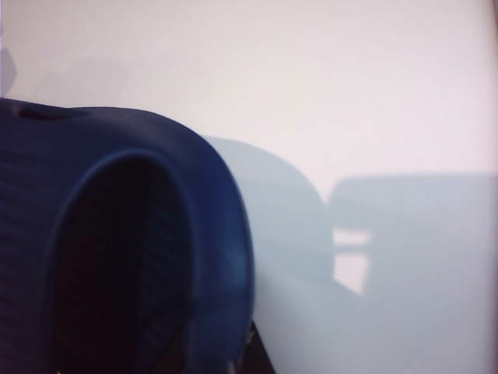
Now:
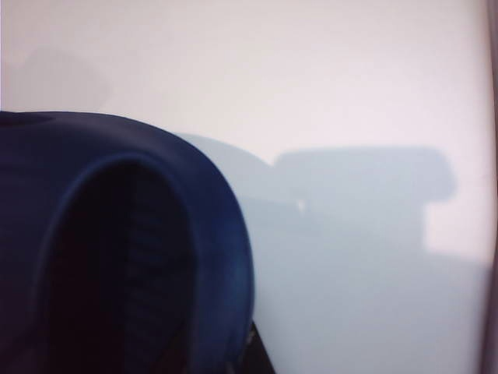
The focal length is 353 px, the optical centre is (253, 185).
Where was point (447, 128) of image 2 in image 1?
[437, 31]
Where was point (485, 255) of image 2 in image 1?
[485, 125]
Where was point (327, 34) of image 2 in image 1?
out of view
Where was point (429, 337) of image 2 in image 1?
[440, 205]
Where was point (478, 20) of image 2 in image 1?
out of view
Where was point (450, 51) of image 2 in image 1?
out of view
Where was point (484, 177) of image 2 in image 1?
[476, 62]
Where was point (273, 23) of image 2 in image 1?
out of view
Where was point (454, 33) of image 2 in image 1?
out of view
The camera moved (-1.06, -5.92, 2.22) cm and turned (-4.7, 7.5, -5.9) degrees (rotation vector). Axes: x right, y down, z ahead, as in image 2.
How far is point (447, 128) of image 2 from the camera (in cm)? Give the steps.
In image 1: (437, 31)
Lens distortion: small
With the camera's turn undone = (437, 31) rotated by (4.7, -7.5, 5.9) degrees = (403, 23)
Disparity in y = 23 - 128 = -105 px
Pixels from centre = 23 - 185 = -162 px
Depth = (focal length * move down - pixels from centre * move ahead) / disparity = (353 * (-5.92) - (-162) * 2.22) / (-105) = (-2089.76 - (-359.64)) / (-105) = -1730.12 / (-105) = 16.5 cm
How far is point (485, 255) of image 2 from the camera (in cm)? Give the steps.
In image 1: (485, 125)
Lens distortion: small
With the camera's turn undone = (485, 125) rotated by (4.7, -7.5, 5.9) degrees = (432, 121)
Disparity in y = 121 - 255 = -134 px
Pixels from centre = 121 - 185 = -64 px
Depth = (focal length * move down - pixels from centre * move ahead) / disparity = (353 * (-5.92) - (-64) * 2.22) / (-134) = (-2089.76 - (-142.08)) / (-134) = -1947.68 / (-134) = 14.5 cm
